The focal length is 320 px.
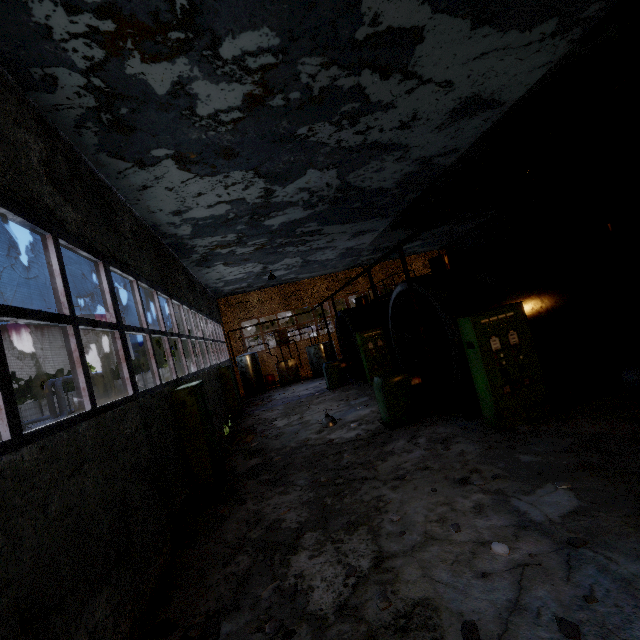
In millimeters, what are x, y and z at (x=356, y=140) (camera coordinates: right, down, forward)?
(827, -4065, 7246)

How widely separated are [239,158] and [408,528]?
24.1ft

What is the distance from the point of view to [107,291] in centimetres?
526

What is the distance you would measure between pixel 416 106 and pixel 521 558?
7638mm

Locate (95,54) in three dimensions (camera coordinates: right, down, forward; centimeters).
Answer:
(-276, -326, 393)

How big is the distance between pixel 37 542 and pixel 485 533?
4631 millimetres

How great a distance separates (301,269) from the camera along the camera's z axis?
19.6 meters

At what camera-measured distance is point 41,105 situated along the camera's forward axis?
4.41 metres

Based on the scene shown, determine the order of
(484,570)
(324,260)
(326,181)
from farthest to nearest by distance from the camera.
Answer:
(324,260)
(326,181)
(484,570)

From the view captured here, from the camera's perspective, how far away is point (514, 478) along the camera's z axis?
4.91 meters

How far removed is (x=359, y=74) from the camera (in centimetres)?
533

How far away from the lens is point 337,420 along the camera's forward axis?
10.4 meters

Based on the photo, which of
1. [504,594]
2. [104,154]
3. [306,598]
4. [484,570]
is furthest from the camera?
[104,154]

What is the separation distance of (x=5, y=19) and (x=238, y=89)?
2.65 meters

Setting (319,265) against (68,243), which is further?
(319,265)

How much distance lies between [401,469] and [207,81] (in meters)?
7.26

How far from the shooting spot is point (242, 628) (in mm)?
3498

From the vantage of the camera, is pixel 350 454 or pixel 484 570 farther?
pixel 350 454

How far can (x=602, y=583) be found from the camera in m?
2.98

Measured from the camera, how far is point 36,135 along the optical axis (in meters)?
4.17

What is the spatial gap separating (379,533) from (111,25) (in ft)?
23.5

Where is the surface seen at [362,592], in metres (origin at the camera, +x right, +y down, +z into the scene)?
(0.47, 3.03, 3.56)

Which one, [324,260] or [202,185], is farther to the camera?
[324,260]
